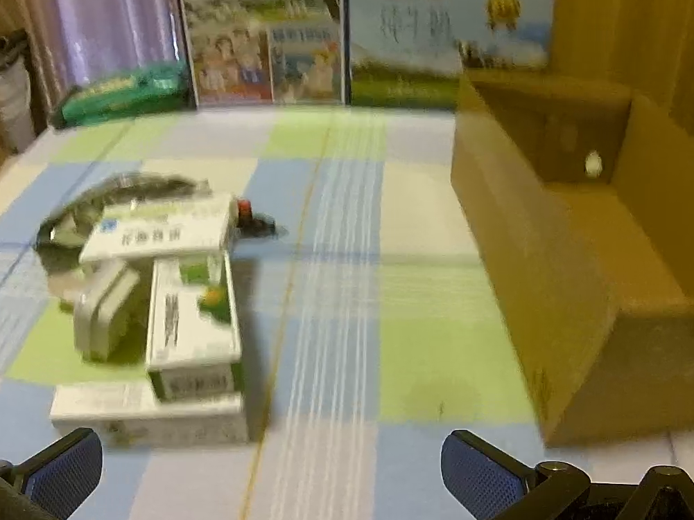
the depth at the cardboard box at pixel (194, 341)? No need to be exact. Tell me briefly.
About 0.31 meters from the camera.

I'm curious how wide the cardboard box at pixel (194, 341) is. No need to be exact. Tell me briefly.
0.06 meters

